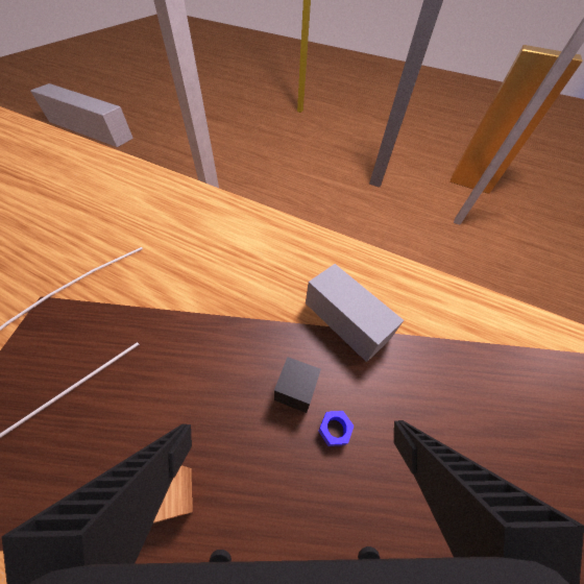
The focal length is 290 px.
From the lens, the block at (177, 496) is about 7.9 inches away.
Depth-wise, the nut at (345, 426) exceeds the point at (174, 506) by 2.1 inches.
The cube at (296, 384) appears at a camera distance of 9.8 inches.
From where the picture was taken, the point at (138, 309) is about 12.7 inches away.
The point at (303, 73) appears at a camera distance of 92.8 inches.
